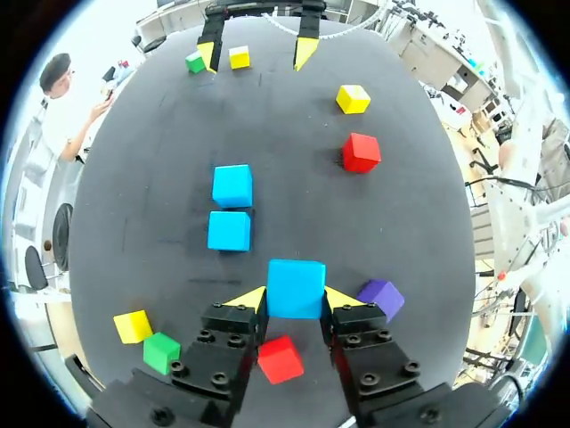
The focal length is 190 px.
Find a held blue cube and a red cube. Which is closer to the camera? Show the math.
Held blue cube: pixel (296, 286), depth ≈ 9.4 cm
Red cube: pixel (280, 359), depth ≈ 12.0 cm
Depths: 9.4 < 12.0
Closer to the camera: held blue cube
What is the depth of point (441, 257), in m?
0.18
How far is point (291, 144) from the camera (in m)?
0.20
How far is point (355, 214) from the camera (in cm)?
18.5
